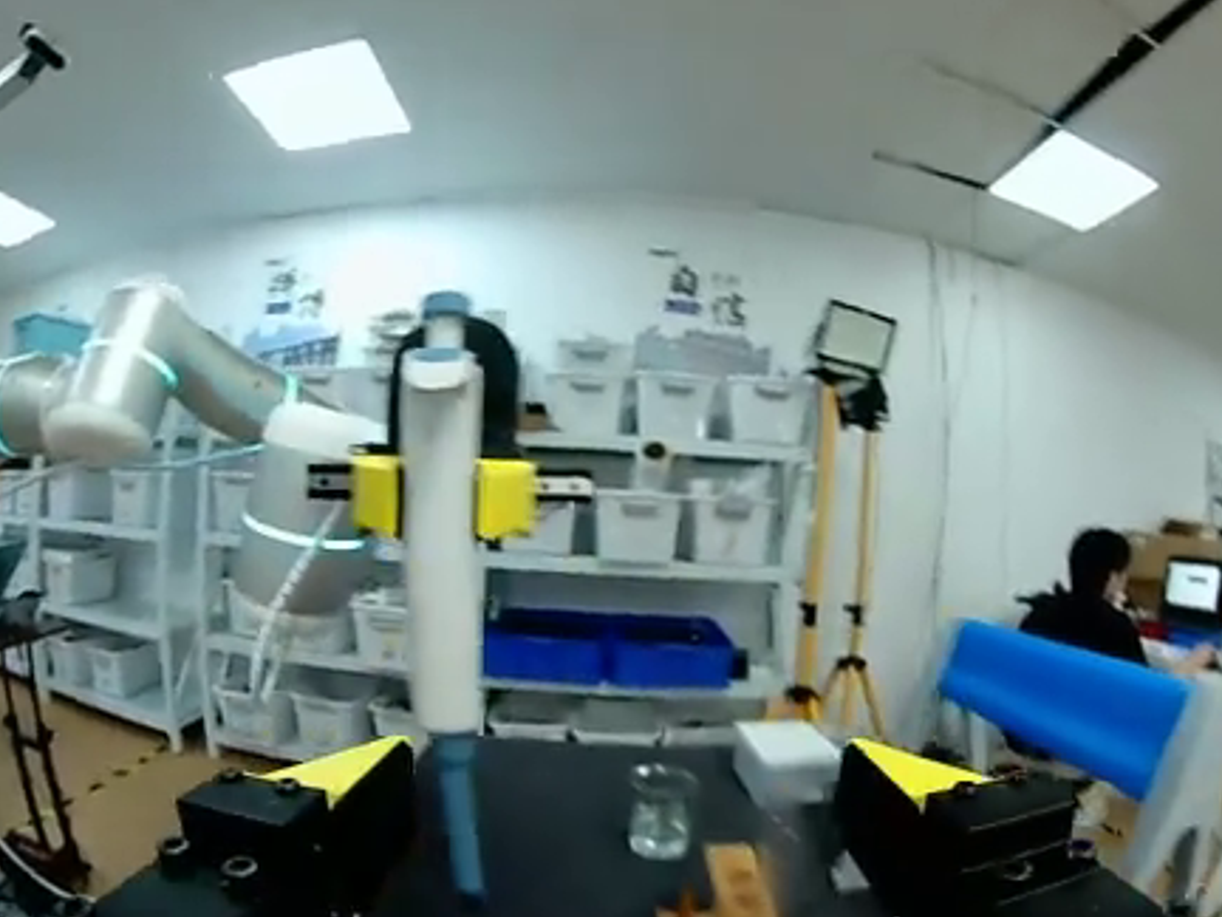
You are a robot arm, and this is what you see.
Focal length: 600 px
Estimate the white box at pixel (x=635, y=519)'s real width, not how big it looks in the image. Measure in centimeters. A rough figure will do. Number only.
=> 25
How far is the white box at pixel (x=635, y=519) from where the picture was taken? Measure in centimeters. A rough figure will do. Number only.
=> 191
